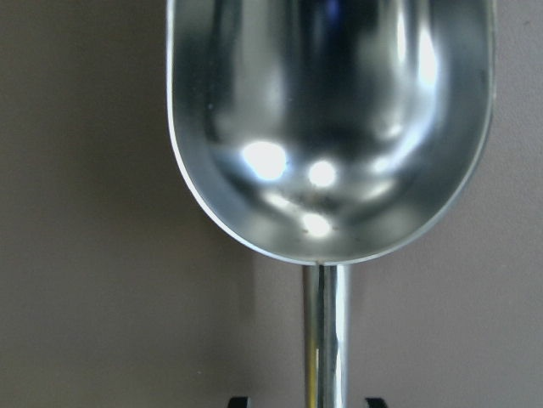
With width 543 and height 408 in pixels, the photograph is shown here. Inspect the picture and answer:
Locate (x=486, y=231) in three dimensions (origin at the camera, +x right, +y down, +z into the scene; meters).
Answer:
(0.094, 0.013, 0.173)

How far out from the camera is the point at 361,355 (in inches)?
7.62

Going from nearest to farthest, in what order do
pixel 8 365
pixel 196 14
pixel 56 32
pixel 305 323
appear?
pixel 196 14
pixel 56 32
pixel 305 323
pixel 8 365

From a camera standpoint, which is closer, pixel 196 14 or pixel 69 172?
pixel 196 14

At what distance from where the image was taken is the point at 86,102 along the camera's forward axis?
6.27 inches

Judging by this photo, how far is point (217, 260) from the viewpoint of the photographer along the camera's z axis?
0.180 metres

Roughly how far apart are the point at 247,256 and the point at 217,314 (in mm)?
34

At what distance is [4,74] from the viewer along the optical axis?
6.16 inches

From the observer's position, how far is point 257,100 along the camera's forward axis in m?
0.133

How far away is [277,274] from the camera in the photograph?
181 mm

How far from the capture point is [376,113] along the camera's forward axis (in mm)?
134

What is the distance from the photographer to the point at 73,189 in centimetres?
17.1

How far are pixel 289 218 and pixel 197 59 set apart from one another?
61 millimetres

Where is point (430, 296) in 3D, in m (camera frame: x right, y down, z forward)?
(0.074, 0.044, 0.183)

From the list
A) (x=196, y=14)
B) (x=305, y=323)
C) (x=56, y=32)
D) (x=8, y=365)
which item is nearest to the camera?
(x=196, y=14)

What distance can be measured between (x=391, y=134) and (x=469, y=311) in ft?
0.340

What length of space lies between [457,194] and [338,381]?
0.340 ft

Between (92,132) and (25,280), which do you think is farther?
(25,280)

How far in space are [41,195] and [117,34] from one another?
0.077 meters

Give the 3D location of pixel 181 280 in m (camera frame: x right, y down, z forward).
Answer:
(-0.043, 0.036, 0.183)

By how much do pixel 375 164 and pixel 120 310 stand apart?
0.450 feet

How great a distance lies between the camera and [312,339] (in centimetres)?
17.9

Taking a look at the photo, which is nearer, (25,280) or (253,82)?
(253,82)
